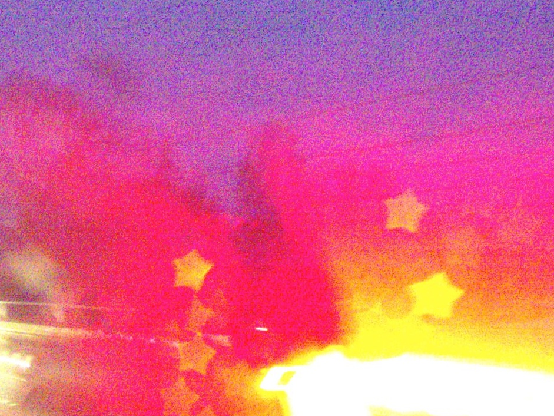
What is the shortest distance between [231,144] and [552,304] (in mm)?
1455

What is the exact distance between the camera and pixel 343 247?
2.99 m

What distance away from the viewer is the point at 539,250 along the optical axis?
229cm

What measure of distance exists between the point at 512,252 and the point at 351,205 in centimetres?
65

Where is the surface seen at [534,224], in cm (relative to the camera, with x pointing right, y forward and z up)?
(98, 234, -7)

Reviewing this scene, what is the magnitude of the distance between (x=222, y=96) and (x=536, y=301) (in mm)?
1395

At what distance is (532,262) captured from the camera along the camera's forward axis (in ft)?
7.54

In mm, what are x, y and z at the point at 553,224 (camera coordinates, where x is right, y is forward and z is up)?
(1046, 2328, -66)

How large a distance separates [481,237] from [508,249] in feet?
0.54

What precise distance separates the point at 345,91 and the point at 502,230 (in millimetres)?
1320

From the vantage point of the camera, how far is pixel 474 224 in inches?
96.2

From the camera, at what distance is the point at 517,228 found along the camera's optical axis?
2.41 m

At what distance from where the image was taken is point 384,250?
3200 mm

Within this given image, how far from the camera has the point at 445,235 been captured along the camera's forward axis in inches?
102

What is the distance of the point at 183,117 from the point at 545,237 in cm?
147

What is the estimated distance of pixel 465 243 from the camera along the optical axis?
2.47 metres

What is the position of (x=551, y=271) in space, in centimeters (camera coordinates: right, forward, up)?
(98, 217, -22)

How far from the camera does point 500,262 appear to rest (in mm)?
2307
